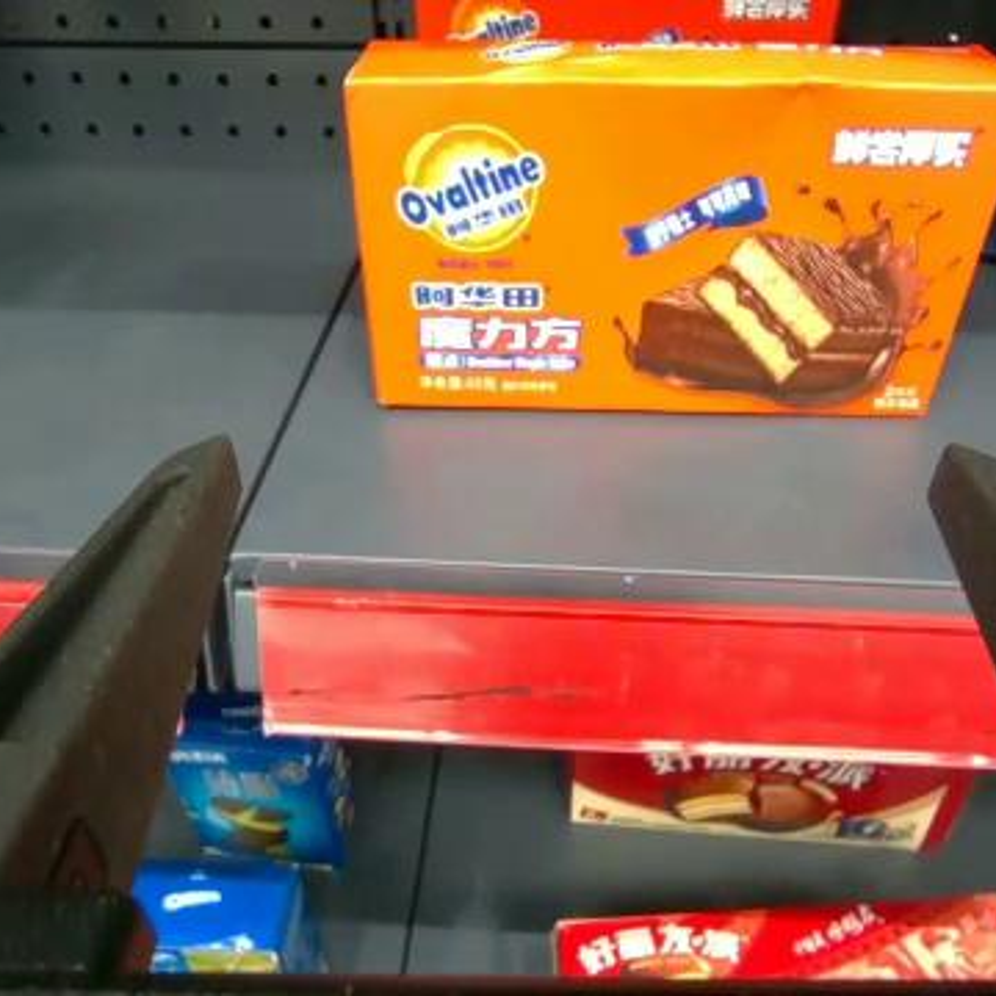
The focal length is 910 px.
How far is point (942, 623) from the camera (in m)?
0.233
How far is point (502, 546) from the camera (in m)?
0.248
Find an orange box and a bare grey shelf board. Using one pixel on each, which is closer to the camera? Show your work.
Orange box: at (676, 222), depth ≈ 26.1 cm
Bare grey shelf board: at (527, 870), depth ≈ 62.7 cm
Compare the depths: 26.1 < 62.7
Closer: orange box
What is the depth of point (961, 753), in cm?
24.3
